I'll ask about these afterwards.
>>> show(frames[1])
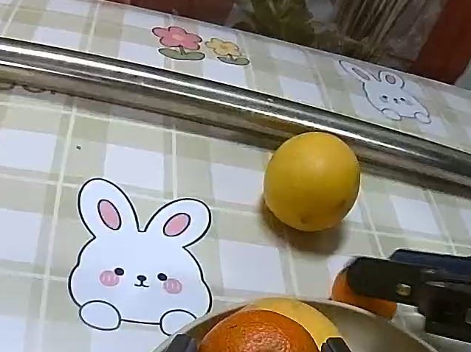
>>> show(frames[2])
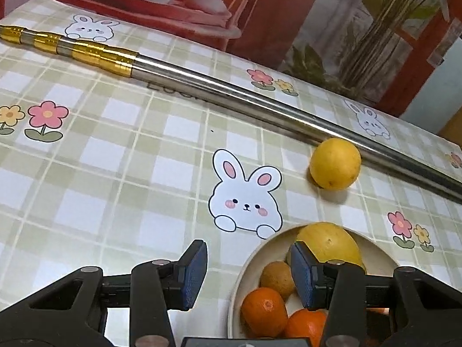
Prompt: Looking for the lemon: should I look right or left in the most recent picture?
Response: Right

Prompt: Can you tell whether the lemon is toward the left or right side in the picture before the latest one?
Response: Right

